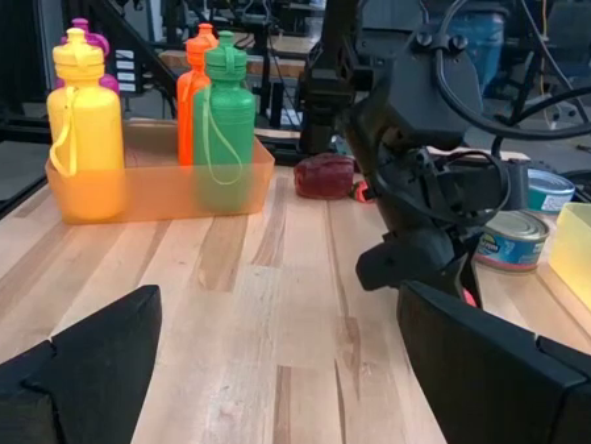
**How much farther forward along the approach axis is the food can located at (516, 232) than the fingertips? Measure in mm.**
316 mm.

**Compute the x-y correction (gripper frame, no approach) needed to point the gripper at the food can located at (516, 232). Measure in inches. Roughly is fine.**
Right by 10 in, then down by 4 in.

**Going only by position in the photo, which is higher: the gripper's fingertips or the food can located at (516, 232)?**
The food can located at (516, 232).

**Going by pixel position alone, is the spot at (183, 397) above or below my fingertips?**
Below.

